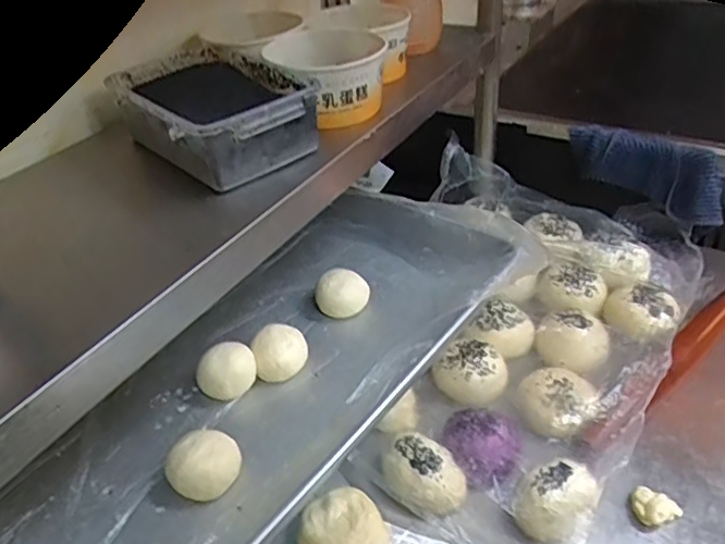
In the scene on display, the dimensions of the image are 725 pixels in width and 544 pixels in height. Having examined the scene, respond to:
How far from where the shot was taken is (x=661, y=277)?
33.45 inches

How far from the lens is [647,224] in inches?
36.86

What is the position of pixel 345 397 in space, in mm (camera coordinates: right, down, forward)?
(-15, 113, 547)

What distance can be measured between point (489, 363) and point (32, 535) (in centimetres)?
47.1

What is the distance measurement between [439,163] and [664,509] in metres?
0.674

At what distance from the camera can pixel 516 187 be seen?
3.356 ft

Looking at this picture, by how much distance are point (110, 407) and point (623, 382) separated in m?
0.520

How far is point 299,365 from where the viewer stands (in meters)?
0.577

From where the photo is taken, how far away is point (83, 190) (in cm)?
60.9

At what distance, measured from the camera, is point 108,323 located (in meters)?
0.500

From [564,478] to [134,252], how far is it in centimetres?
44.2

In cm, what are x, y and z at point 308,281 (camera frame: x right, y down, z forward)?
(-6.2, 1.1, 70.8)

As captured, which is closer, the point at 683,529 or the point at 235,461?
the point at 235,461

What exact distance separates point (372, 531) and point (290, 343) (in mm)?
192

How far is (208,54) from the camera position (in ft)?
2.301

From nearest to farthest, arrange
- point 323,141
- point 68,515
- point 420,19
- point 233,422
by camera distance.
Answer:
point 68,515 < point 233,422 < point 323,141 < point 420,19

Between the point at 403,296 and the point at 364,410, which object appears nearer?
the point at 364,410

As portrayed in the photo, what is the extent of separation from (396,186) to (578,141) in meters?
0.355

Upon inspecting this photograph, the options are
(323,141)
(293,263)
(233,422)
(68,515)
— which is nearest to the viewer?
(68,515)

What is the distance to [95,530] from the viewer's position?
1.509 ft

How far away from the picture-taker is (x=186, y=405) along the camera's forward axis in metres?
0.561

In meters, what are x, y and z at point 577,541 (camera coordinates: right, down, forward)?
(0.196, 0.246, 0.558)

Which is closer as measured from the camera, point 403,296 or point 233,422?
point 233,422
